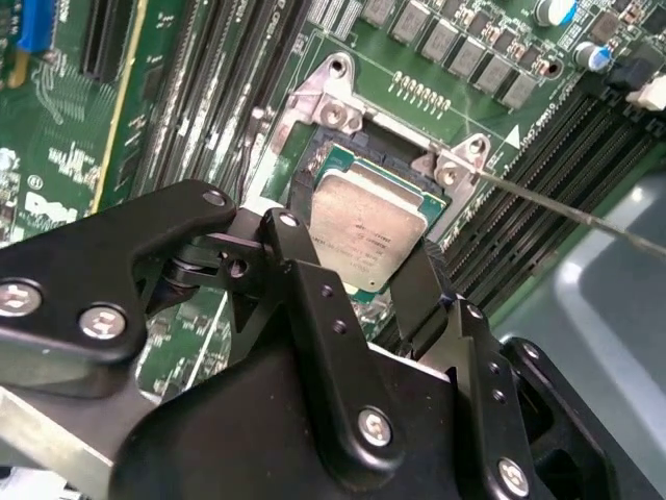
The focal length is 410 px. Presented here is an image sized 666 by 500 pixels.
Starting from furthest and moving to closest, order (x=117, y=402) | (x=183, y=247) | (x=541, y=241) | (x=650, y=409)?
(x=541, y=241)
(x=650, y=409)
(x=183, y=247)
(x=117, y=402)

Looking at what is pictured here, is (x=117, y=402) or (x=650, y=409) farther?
(x=650, y=409)

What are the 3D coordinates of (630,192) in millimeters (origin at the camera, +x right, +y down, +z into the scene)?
(115, -21, 156)

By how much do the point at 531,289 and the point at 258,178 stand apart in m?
0.13

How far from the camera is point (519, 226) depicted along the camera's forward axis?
0.535 feet

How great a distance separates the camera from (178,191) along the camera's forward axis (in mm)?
105

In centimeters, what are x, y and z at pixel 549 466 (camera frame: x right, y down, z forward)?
(5.1, 5.1, 9.4)

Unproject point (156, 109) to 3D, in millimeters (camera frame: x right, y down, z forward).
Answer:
(-58, -45, 136)

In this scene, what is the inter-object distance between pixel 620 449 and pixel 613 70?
0.346 feet

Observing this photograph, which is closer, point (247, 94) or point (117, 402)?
point (117, 402)

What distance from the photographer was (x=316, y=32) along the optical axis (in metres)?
0.13

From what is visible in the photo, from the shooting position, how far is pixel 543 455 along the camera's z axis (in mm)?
96

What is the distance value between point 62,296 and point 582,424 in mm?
110

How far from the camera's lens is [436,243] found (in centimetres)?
16.8

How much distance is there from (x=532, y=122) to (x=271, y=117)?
3.53 inches

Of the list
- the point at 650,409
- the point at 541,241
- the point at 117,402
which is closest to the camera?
the point at 117,402

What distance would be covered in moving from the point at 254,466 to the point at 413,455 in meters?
0.03

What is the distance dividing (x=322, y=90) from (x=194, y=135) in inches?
1.84

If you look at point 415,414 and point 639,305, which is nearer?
point 415,414

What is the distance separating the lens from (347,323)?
83 mm

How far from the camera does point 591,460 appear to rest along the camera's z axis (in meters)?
0.09

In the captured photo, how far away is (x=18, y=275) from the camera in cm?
6.2

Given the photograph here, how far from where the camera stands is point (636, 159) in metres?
0.14
